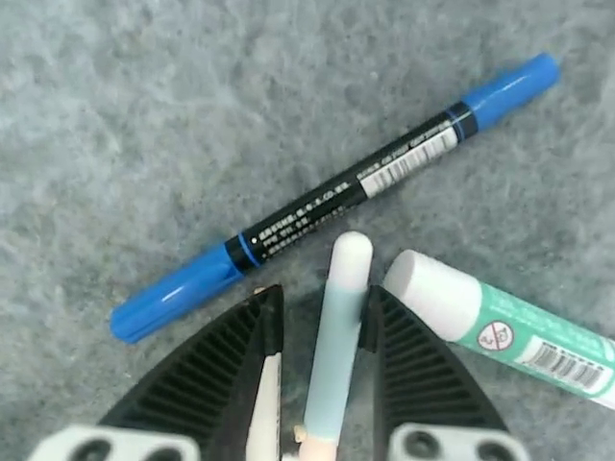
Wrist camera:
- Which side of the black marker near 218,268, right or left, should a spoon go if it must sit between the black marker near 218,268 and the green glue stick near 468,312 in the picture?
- right
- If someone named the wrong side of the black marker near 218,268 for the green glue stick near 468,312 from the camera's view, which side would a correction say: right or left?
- right
